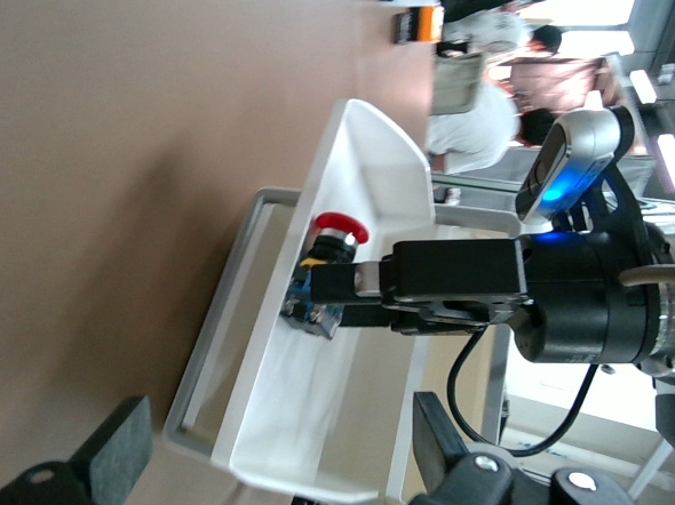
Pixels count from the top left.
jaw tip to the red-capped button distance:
17 centimeters
